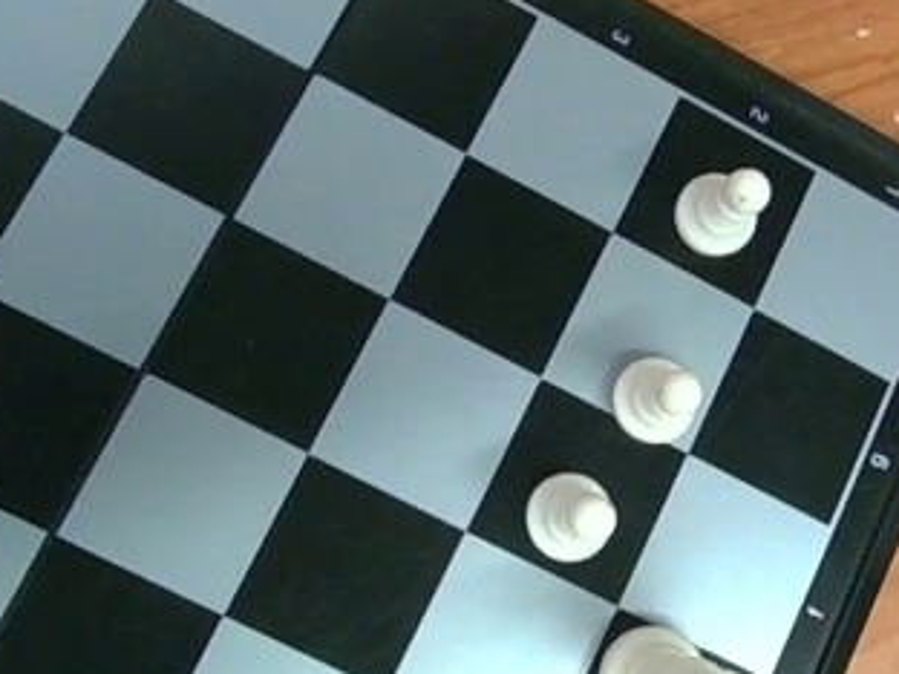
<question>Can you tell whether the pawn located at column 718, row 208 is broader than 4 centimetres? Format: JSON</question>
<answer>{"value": false}</answer>
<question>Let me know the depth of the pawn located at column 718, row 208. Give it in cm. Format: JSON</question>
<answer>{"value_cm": 21.1}</answer>
